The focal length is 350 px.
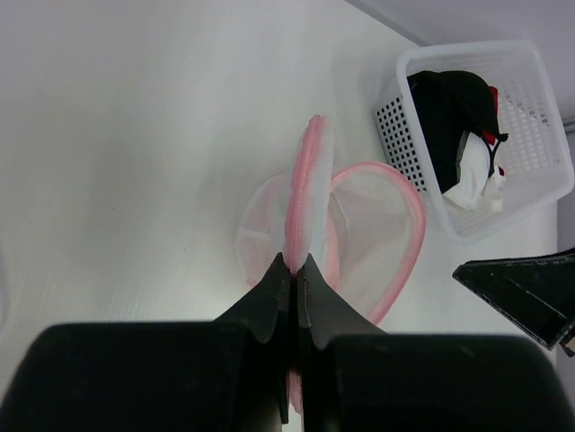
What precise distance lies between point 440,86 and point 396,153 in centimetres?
10.5

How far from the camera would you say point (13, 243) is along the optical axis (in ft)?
1.059

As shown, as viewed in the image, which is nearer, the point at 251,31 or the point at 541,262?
the point at 541,262

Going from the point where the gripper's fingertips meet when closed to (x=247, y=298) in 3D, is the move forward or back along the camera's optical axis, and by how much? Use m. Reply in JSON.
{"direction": "back", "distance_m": 0.054}

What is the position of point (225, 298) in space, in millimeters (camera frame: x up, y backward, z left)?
(-94, -406, 77)

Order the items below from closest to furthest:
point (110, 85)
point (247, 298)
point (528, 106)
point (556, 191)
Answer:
point (247, 298)
point (110, 85)
point (556, 191)
point (528, 106)

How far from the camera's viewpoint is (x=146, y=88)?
0.394m

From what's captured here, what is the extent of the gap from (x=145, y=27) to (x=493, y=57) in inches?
20.67

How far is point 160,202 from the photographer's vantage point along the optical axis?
38.6 centimetres

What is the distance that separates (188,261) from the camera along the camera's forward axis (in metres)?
0.392

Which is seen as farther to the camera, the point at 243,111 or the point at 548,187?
the point at 548,187

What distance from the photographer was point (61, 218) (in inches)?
13.48

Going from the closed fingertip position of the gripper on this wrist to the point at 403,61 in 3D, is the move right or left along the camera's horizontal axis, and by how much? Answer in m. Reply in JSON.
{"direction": "right", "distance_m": 0.140}

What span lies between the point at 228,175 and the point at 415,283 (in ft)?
1.081

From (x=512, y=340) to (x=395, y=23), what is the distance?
68.3cm

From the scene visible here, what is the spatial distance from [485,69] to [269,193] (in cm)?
45.6

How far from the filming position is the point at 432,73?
1.605 feet

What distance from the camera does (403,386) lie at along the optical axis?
0.099ft

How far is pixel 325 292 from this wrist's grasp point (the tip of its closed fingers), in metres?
0.051

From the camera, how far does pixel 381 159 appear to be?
0.537 meters

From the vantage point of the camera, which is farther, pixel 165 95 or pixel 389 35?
pixel 389 35

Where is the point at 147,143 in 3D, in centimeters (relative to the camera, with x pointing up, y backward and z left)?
(8.1, -38.7, 16.0)

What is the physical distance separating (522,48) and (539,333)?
53.2 cm

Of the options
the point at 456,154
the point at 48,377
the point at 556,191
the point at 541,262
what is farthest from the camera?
the point at 556,191

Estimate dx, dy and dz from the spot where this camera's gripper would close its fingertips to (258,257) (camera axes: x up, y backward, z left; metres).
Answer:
(-0.030, -0.271, 0.041)

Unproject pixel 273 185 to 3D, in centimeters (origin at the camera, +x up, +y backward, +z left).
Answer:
(3.9, -44.5, 2.3)

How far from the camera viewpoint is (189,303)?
1.269ft
